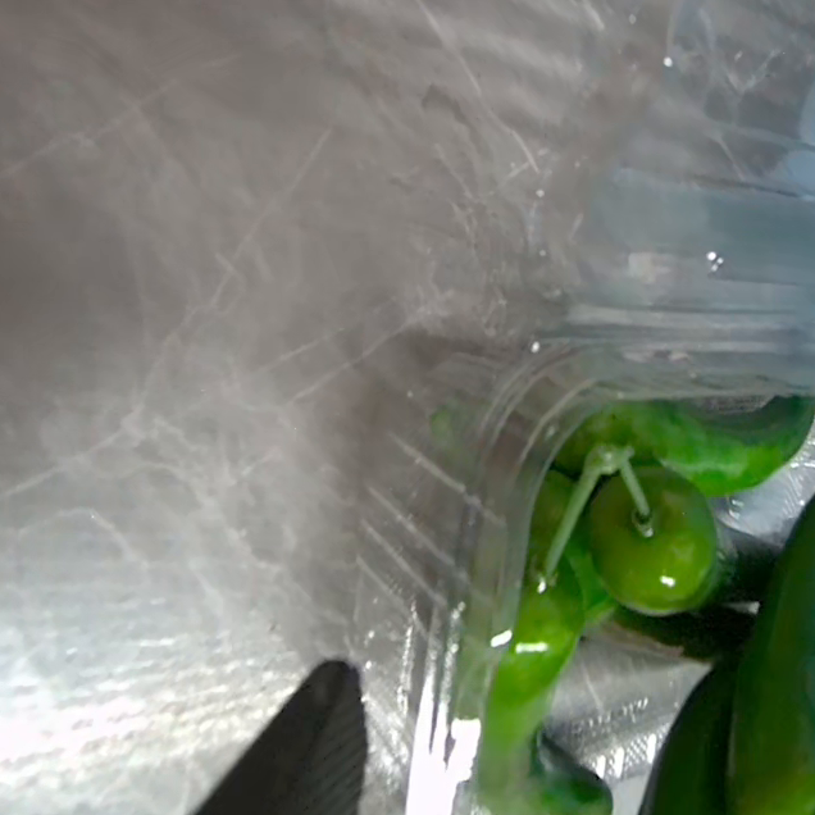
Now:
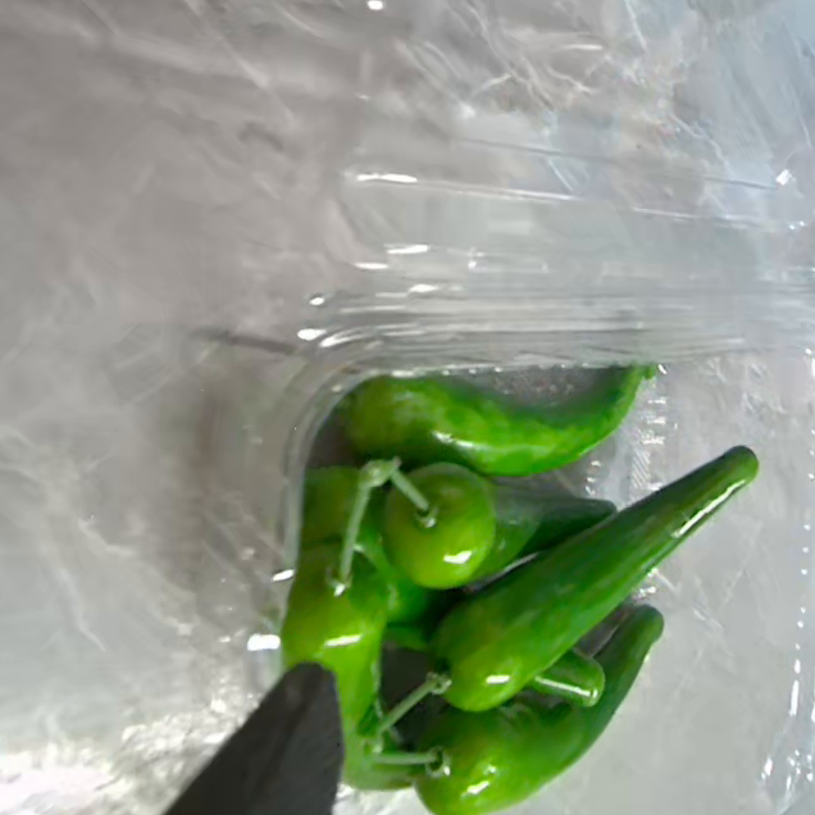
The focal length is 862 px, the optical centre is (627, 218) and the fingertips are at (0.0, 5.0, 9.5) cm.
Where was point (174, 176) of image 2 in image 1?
[351, 142]
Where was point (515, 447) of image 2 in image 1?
[710, 465]
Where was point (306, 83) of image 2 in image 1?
[493, 46]
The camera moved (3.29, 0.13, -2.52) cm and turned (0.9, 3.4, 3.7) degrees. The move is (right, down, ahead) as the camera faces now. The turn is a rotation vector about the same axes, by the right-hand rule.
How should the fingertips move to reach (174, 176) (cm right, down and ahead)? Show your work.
Match in image 1: (351, 142)
Lens distortion: small
With the camera's turn undone = (351, 142) rotated by (-0.9, -3.4, -3.7) degrees = (290, 174)
Shift in x = 290 − 174 = 116 px
Pixels from centre = 290 − 627 = -337 px
Depth = (focal length × move right − pixels from centre × move ahead) ÷ shift = (862 × 3.29 − (-337) × (-2.52)) ÷ 116 = (2835.98 − 849.24) ÷ 116 = 1986.74 ÷ 116 = 17.1 cm
Right of the camera = (x − centre x) × depth ÷ focal length = (174 − 627) × 17.1 ÷ 862 = -9.0 cm
Down from the camera = (y − centre y) × depth ÷ focal length = (176 − 218) × 17.1 ÷ 862 = -0.8 cm
From the fingertips = (right, down, depth) − fingertips = (-9.0, -0.8, 17.1) − (0.0, 5.0, 9.5) = (-9.0, -5.8, 7.6) cm
Between the fingers? no
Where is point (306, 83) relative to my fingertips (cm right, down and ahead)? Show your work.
Match in image 1: (493, 46)
Lens distortion: small
With the camera's turn undone = (493, 46) rotated by (-0.9, -3.4, -3.7) degrees = (430, 69)
Shift in x = 430 − 306 = 124 px
Pixels from centre = 430 − 627 = -197 px
Depth = (focal length × move right − pixels from centre × move ahead) ÷ shift = (862 × 3.29 − (-197) × (-2.52)) ÷ 124 = (2835.98 − 496.44) ÷ 124 = 2339.54 ÷ 124 = 18.9 cm
Right of the camera ≈ -7.0 cm
Down from the camera ≈ -2.8 cm
From the fingertips = (right, down, depth) − fingertips = (-7.0, -2.8, 18.9) − (0.0, 5.0, 9.5) = (-7.0, -7.8, 9.4) cm
Between the fingers? no
